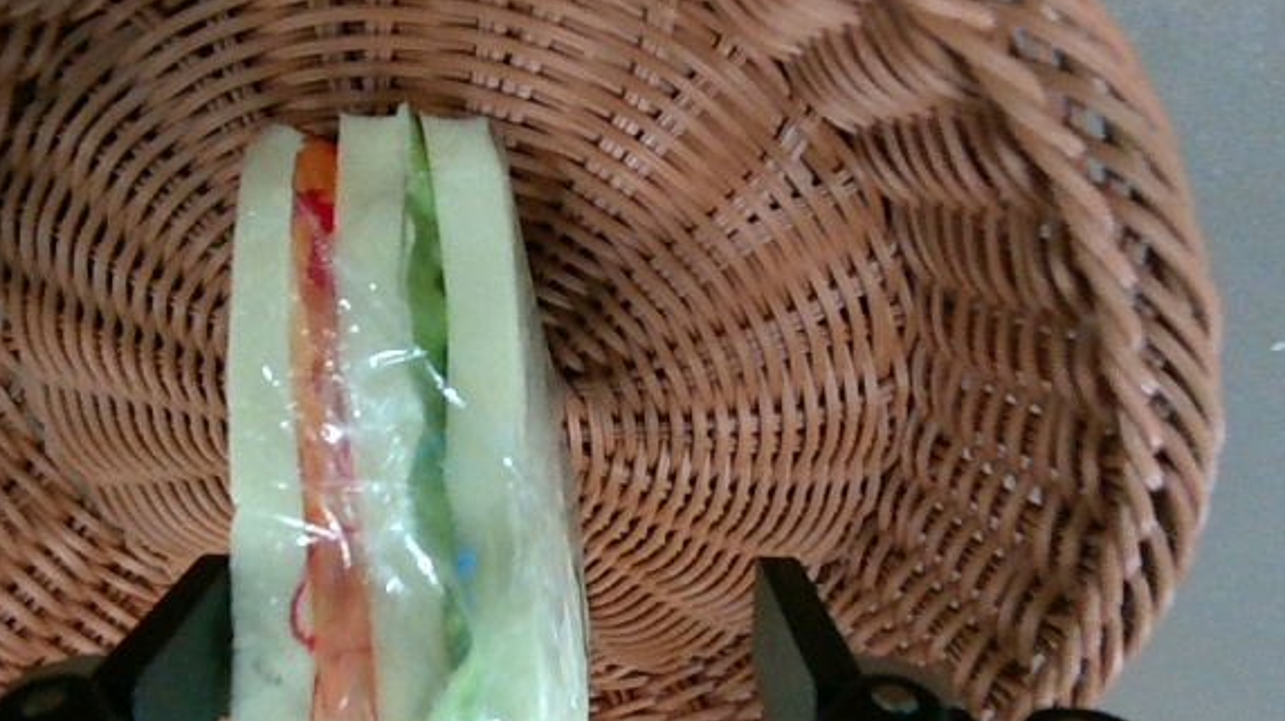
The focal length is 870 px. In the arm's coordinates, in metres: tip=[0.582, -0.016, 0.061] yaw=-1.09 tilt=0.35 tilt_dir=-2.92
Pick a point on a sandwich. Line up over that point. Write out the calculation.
Sandwich: pixel (398, 481)
Spot straight below the gripper: (507, 569)
Gap right in the image: about -0.014 m
Gap up in the image: about 0.031 m
Image right, in the arm's axes = (cos(yaw), sin(yaw)) = (cos(-1.09), sin(-1.09)) = (0.462, -0.887)
Image up, in the arm's axes = (-sin(yaw), cos(yaw)) = (0.887, 0.462)
Move = gap right * image right + gap up * image up = -0.014 * (0.462, -0.887) + 0.031 * (0.887, 0.462) = (0.021, 0.027) m
Goal = tip + move = (0.582, -0.016) + (0.021, 0.027) = (0.603, 0.011) m
Length of the move = sqrt(0.021^2 + 0.027^2) = 0.034 m
Already lined up (within 0.02 m)? 0.034 >= 0.02, so no
